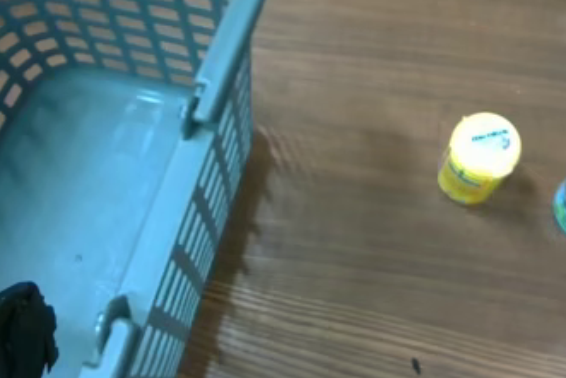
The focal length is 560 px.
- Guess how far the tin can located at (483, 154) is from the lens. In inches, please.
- Around 18.0 in
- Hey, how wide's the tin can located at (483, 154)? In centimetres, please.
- Around 5.4 cm
